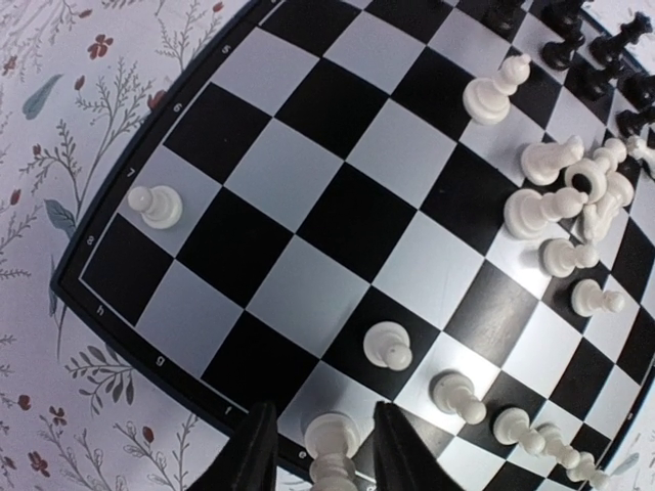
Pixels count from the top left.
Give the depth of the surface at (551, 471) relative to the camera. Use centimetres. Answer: 11.5 centimetres
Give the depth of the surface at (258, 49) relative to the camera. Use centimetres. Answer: 12.6 centimetres
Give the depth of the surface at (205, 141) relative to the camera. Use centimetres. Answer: 12.2 centimetres
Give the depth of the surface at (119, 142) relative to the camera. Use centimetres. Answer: 13.8 centimetres
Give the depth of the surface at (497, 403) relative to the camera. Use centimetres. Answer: 11.7 centimetres
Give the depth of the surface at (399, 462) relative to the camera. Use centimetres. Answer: 6.3 centimetres
